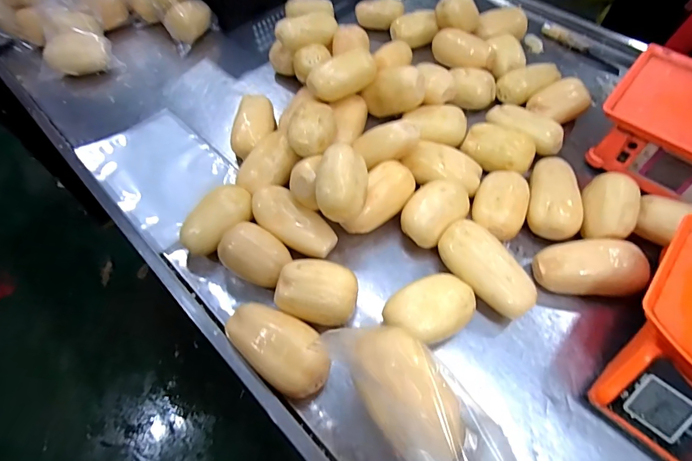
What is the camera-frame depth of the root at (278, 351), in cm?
54.9
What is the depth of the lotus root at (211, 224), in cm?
66.1
